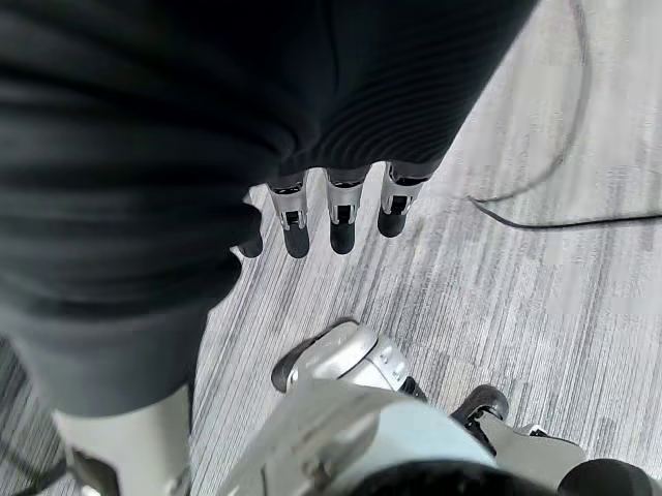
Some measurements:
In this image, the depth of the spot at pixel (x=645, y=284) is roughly 61 cm.
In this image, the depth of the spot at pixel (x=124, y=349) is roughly 7 cm.
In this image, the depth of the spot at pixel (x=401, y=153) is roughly 9 cm.
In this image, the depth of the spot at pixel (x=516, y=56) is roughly 66 cm.
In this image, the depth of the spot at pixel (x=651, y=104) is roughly 64 cm.
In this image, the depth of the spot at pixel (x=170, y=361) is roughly 8 cm.
